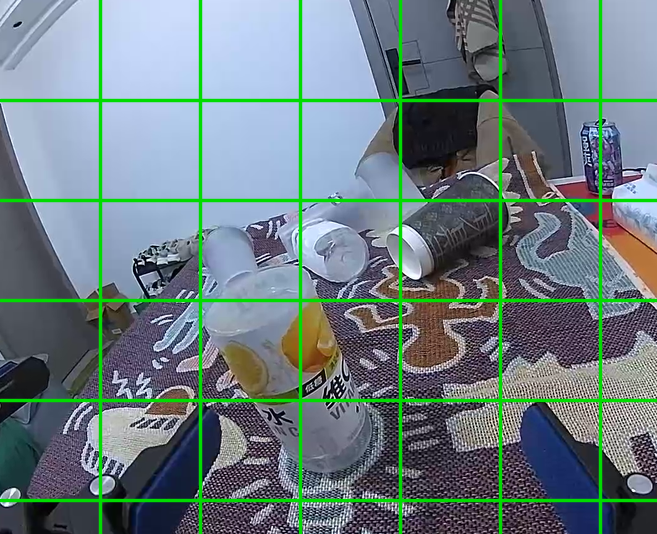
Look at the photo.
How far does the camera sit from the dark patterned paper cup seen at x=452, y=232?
400 millimeters
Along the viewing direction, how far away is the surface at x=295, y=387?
194 millimeters
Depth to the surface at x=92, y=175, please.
2203 millimeters
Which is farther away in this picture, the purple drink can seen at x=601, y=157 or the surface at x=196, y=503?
The purple drink can seen at x=601, y=157
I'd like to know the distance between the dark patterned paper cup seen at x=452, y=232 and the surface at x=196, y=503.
363 millimeters
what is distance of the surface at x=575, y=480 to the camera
66 millimeters
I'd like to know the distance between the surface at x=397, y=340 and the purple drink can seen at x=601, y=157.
434 millimeters
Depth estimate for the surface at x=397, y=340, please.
343 millimeters
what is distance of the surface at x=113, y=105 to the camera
1958 millimeters
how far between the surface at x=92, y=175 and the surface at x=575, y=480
2816 millimeters
